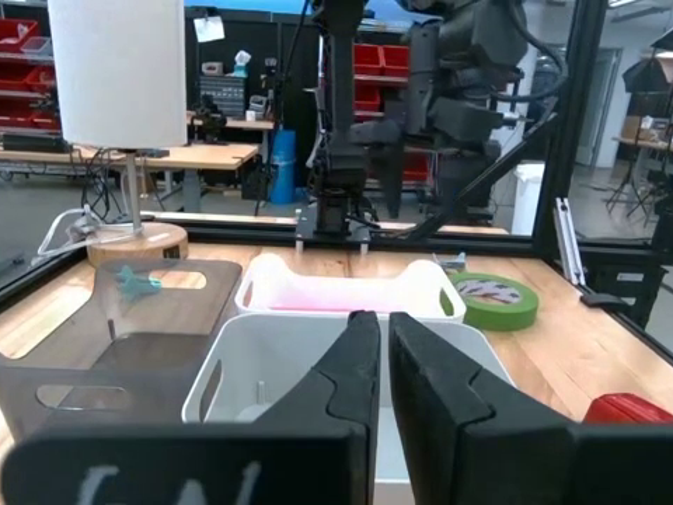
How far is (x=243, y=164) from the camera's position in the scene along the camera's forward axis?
86.05 inches

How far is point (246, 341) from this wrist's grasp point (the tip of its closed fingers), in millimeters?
262

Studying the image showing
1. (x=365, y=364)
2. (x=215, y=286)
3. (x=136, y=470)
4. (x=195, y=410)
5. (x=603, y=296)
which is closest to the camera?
(x=136, y=470)

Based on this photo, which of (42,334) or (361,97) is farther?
(361,97)

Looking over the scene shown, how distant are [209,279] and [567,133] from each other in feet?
1.95

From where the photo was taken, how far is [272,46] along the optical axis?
4.60 meters

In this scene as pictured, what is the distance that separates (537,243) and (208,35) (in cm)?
476.7

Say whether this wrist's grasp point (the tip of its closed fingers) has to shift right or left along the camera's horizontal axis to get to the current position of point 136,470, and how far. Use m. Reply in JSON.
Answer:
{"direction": "left", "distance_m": 0.027}

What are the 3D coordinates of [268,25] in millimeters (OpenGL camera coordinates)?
(-681, 2268, -4562)

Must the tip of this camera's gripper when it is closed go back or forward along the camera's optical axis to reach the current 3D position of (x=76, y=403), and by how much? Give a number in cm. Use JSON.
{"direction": "forward", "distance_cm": 18.0}

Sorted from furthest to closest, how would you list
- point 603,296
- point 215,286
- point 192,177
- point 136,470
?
point 192,177 → point 603,296 → point 215,286 → point 136,470

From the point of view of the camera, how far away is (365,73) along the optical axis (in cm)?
442.7

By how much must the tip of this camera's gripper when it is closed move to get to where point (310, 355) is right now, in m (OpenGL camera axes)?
(-0.033, -0.062, -0.254)

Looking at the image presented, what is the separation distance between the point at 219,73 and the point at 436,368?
5.14 metres

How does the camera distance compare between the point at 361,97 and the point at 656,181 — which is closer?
the point at 656,181

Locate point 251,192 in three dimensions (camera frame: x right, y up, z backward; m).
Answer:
(-0.636, 0.447, -3.431)

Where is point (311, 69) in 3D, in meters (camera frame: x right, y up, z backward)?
(-0.237, 1.768, -4.404)

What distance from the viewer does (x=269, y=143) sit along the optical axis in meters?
3.66

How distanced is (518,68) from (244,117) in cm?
442.3

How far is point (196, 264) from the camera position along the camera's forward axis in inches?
17.84

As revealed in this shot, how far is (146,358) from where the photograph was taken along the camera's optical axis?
42.8 centimetres

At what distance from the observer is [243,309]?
36.1cm

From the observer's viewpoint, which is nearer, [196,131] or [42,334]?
[42,334]

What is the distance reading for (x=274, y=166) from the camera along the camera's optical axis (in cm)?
365.1

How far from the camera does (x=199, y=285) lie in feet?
1.51

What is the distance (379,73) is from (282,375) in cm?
448.3

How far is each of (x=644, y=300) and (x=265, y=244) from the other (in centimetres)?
66.5
